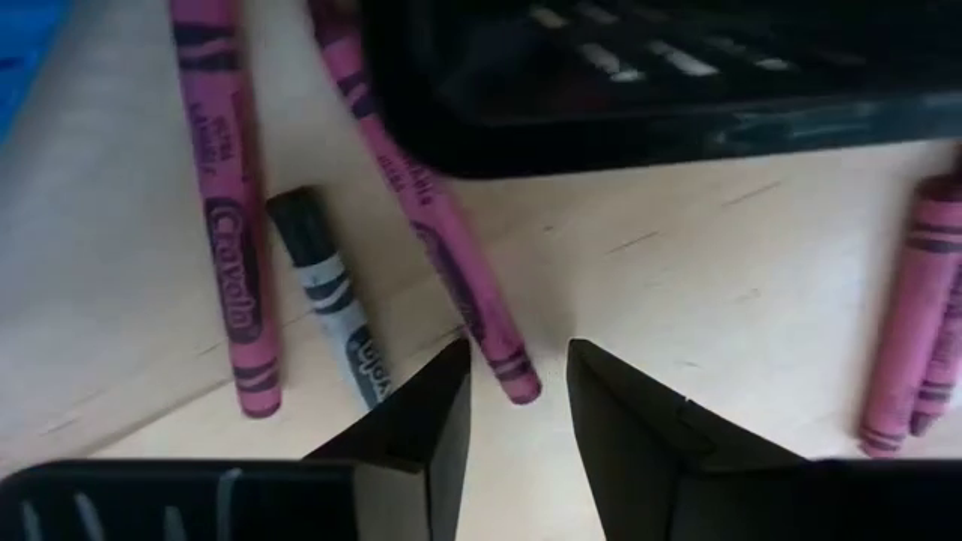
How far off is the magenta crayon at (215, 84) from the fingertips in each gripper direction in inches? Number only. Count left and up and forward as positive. [+2.1, +2.2, -0.6]
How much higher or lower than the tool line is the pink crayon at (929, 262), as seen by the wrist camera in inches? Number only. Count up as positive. +0.8
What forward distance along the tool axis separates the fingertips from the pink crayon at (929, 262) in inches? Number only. 0.4
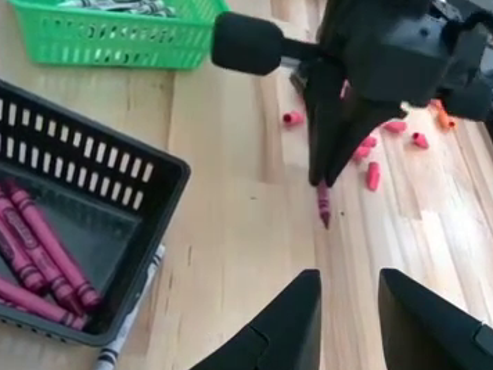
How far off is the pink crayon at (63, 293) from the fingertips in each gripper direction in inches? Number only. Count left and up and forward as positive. [+5.6, -2.7, +4.2]
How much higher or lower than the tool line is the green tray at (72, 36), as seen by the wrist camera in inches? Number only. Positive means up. +2.3
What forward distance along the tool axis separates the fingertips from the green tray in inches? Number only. 9.0
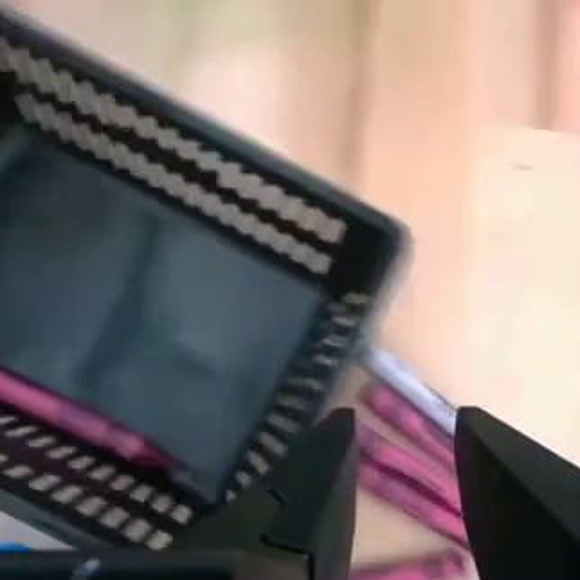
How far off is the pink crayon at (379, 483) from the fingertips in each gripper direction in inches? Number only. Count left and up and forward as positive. [+0.2, -2.5, +2.8]
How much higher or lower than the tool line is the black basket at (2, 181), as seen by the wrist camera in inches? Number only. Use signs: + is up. +1.3
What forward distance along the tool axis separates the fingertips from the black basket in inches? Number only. 4.4
